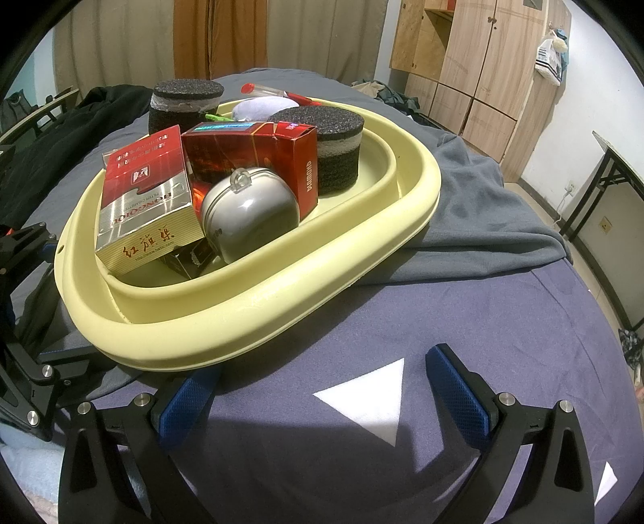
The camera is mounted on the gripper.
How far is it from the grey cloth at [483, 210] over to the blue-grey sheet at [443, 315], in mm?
It comes to 123 mm.
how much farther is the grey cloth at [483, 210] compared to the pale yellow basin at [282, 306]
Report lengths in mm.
By about 104 mm.
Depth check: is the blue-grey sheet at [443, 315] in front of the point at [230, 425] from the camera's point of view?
no
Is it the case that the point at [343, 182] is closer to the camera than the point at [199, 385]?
no
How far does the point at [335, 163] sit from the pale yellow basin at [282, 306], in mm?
Approximately 112 mm.
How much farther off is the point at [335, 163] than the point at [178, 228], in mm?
That's about 59 mm.
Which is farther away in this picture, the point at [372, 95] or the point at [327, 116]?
It would be the point at [372, 95].
